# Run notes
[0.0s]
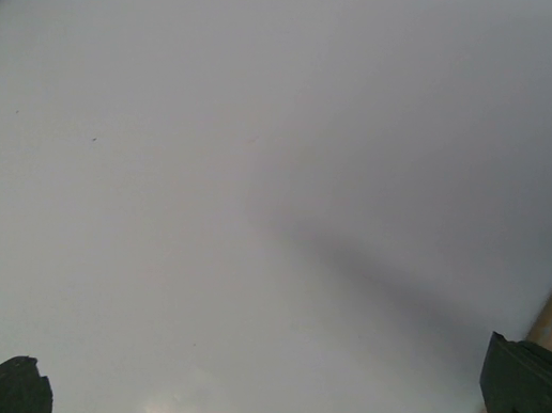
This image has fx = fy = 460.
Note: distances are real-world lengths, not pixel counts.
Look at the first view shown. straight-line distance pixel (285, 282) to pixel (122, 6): 160 mm.
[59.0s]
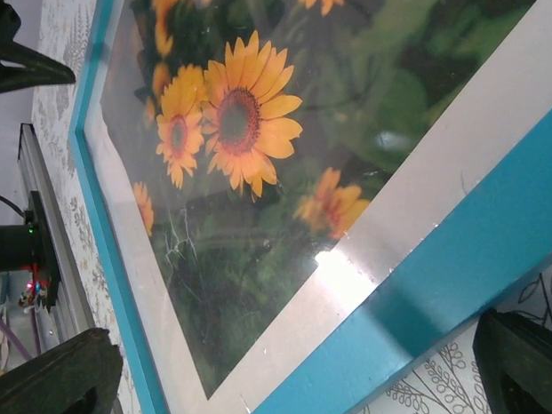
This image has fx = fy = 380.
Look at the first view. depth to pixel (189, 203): 177 mm.
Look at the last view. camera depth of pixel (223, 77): 191 mm.
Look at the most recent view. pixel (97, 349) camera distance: 86 mm.
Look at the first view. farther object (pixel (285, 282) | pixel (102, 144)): Pixel (102, 144).
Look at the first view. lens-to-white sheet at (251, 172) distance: 165 mm.
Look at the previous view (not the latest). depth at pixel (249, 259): 159 mm.
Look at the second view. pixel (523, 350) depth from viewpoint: 75 mm.
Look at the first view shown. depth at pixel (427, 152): 136 mm.
